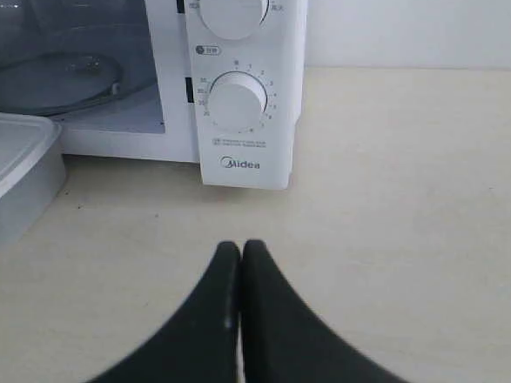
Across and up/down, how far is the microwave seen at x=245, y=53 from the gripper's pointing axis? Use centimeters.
Right by 0.4 cm, then up by 3.4 cm.
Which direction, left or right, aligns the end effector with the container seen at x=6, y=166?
Left.
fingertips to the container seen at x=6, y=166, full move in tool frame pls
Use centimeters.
Left by 19.0 cm, then down by 5.8 cm, then forward by 22.8 cm.
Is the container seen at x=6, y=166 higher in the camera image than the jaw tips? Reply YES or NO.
YES.
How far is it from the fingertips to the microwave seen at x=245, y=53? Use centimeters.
22.0 cm.
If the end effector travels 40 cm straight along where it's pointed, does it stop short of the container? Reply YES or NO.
NO.
